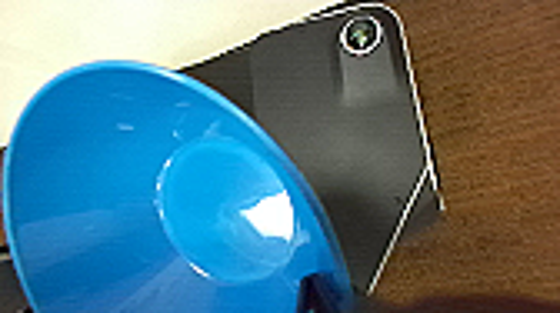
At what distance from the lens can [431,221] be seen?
0.392 meters

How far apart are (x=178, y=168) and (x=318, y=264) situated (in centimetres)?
11.6

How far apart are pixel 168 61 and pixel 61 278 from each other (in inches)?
22.96

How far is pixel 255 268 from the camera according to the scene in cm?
18.7

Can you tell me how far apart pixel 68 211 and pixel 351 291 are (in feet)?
0.536

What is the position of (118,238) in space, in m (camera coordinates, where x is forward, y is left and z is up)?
(0.186, 0.100, -0.051)

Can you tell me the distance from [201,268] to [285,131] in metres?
0.268

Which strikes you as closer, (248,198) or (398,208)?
(248,198)

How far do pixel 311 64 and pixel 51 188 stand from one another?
350mm

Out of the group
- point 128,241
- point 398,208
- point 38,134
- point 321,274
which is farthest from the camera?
point 398,208

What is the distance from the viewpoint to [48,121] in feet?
0.482

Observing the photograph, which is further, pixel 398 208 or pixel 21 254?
pixel 398 208

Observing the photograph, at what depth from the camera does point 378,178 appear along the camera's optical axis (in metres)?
0.377

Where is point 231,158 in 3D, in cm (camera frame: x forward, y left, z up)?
(18.0, 2.8, -0.1)

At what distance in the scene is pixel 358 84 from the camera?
407 millimetres

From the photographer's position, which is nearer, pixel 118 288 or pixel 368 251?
pixel 118 288

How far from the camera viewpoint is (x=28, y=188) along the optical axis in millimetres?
158

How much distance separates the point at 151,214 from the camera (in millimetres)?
200

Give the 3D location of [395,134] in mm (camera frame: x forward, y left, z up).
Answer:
(380, -146, 27)

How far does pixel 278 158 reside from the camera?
10.6 centimetres

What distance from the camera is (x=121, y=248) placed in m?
0.187

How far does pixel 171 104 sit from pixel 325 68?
31.1 centimetres

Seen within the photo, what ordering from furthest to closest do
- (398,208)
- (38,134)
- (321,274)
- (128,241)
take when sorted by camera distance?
(398,208), (128,241), (38,134), (321,274)
